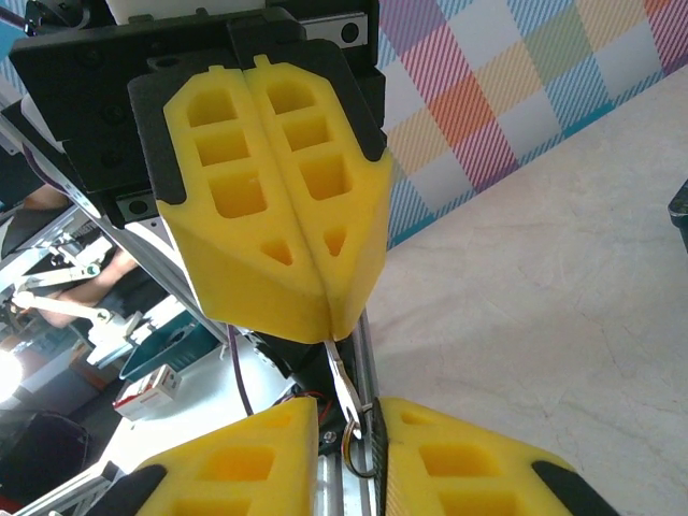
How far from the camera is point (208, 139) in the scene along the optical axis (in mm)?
88

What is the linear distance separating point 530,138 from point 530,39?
0.512 ft

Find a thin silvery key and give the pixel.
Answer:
(342,371)

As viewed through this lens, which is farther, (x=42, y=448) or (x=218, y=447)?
(x=42, y=448)

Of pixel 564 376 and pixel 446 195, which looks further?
pixel 446 195

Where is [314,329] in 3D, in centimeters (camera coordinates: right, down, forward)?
(-0.5, 1.4, 8.4)

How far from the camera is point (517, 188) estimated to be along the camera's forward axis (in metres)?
0.649

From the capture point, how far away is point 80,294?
1395 millimetres

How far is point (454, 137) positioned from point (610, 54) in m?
0.273

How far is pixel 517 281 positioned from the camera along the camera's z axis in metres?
0.495

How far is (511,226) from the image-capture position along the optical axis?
585 mm

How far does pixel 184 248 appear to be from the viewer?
0.084m

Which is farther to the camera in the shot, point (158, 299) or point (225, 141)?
point (158, 299)

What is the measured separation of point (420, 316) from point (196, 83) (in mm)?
494

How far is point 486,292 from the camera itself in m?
0.513

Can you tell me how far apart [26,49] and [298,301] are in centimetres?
8.9

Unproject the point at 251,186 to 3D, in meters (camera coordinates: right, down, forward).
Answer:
(-0.018, -0.015, 0.087)

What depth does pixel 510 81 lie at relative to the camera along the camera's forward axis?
0.687 metres
